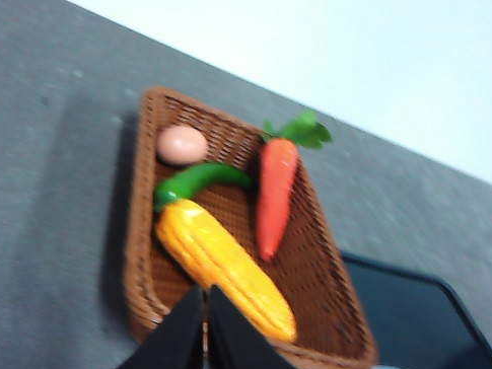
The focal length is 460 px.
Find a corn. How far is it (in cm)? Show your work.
Position in the image: (201, 244)
Edge pixels: (164, 209), (295, 339)
Apparent size = √((295 - 164)² + (339 - 209)²) = 185 px
Real size ≈ 13.9 cm
Distance = focal length × real size / apparent size = 460 × 13.9 / 185 = 34.6 cm
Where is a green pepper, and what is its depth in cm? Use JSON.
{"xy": [185, 183], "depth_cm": 41.9}
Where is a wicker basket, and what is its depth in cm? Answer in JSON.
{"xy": [334, 346], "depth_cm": 35.3}
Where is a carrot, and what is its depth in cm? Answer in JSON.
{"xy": [280, 155], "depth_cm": 48.6}
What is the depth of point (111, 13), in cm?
71.4
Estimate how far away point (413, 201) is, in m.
0.785
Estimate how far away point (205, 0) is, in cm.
72.2
